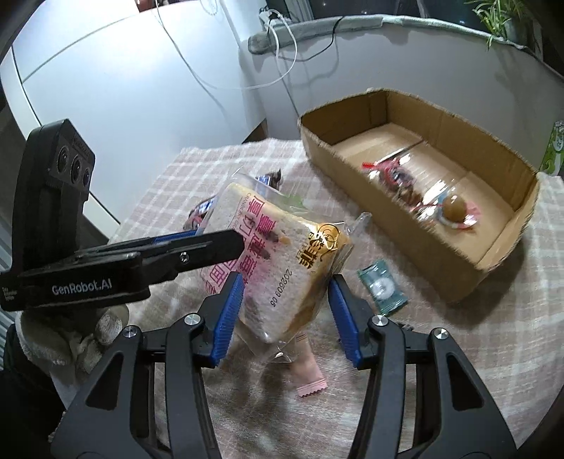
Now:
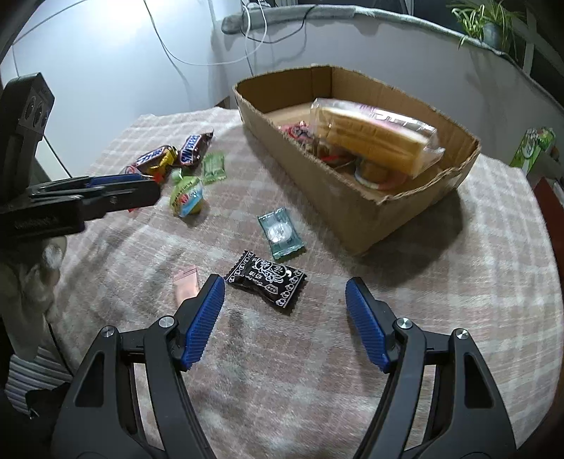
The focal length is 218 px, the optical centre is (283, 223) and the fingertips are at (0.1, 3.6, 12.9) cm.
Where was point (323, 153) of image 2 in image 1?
[417, 199]
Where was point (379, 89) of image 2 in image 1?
[440, 116]
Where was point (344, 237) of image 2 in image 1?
[440, 287]
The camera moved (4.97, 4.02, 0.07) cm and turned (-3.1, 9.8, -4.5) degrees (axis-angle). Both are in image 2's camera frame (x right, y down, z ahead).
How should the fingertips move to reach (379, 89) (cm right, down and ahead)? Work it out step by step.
In image 1: (440, 116)
Lens distortion: too large to triangulate
Depth by eye ≈ 21.8 cm
Right of the camera ≈ 12.2 cm
Down from the camera ≈ -17.0 cm
Offset = (right, down, depth) − fingertips = (12.2, -17.0, 21.8) − (0.1, 3.6, 12.9) = (12.1, -20.6, 8.9) cm
Between the fingers? no
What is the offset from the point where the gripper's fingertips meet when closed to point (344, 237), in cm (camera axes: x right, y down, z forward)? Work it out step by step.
In image 1: (440, 287)
Lens distortion: too large to triangulate
Depth by eye ≈ 14.8 cm
Right of the camera ≈ 4.3 cm
Down from the camera ≈ 1.0 cm
Offset = (right, down, depth) − fingertips = (4.3, 1.0, 14.8) − (0.1, 3.6, 12.9) = (4.2, -2.6, 1.9) cm
Between the fingers? no
